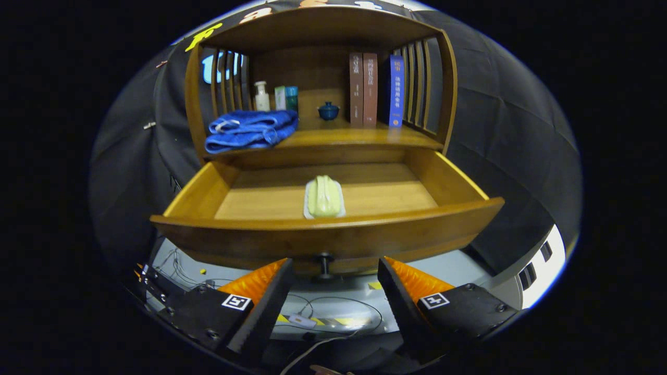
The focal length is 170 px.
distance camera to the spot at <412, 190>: 36.7 centimeters
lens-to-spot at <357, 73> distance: 34.4 centimeters
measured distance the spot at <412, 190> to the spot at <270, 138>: 32.5 centimeters
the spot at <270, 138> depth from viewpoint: 27.5 centimeters
